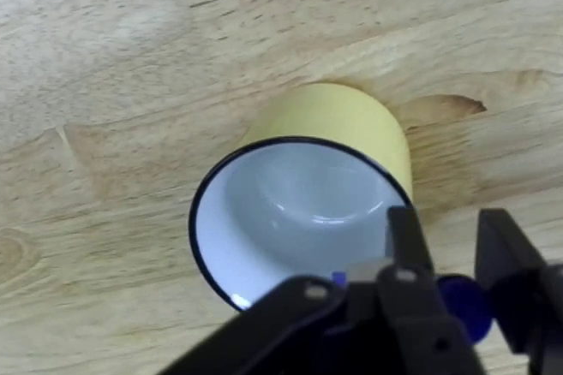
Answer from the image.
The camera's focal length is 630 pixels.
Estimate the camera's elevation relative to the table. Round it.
12 in
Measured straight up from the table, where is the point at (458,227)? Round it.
0 in
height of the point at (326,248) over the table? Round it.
1 in
